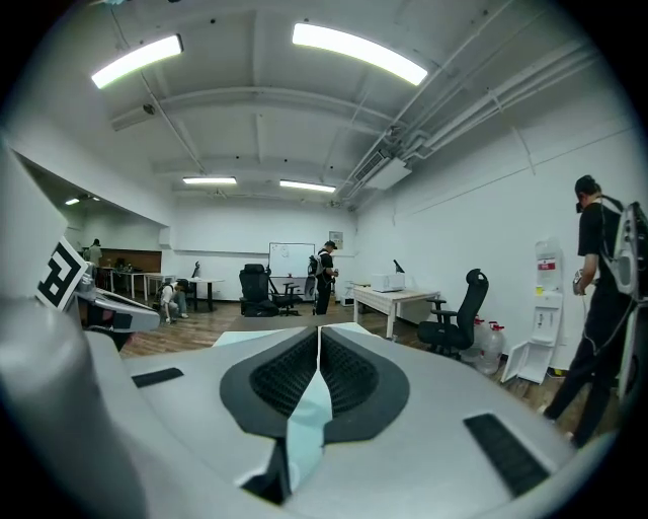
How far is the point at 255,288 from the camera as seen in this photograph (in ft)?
8.110

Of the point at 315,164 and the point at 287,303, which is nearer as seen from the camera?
the point at 287,303

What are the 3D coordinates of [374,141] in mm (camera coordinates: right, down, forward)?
(1031, -2106, 2407)

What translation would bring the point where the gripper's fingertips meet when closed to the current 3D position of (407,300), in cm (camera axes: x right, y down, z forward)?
(114.9, 54.9, 167.1)

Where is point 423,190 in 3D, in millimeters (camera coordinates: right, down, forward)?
(1871, -1142, 2318)

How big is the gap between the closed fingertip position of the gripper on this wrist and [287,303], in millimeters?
2930

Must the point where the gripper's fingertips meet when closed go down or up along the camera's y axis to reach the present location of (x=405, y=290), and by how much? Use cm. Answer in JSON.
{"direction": "down", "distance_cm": 54.4}

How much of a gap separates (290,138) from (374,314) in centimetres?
415.4

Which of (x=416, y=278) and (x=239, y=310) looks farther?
(x=239, y=310)

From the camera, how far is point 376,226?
3767mm

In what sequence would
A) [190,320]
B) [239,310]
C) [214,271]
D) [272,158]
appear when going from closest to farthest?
[190,320] → [272,158] → [239,310] → [214,271]

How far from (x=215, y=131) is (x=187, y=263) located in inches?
138.62

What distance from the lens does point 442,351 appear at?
125.1cm

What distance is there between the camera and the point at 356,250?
15.542 feet

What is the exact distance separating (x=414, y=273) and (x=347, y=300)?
2163mm

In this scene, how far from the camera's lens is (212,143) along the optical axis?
2277 mm

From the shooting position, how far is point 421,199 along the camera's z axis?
2.378 m

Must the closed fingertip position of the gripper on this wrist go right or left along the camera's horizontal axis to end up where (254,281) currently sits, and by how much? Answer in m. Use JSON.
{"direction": "left", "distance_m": 1.099}

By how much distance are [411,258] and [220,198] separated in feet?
16.797

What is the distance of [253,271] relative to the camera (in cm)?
253.8

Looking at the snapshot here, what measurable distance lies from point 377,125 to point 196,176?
348.6cm

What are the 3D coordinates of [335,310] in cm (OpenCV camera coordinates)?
(42.5, 145.4, 378.4)

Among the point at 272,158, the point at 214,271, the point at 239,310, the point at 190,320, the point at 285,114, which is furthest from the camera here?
the point at 214,271

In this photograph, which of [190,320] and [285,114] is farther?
[190,320]

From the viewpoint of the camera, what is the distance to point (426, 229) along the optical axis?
2.295 meters

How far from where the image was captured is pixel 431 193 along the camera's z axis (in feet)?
7.079

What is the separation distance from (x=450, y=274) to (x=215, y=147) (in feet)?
15.598
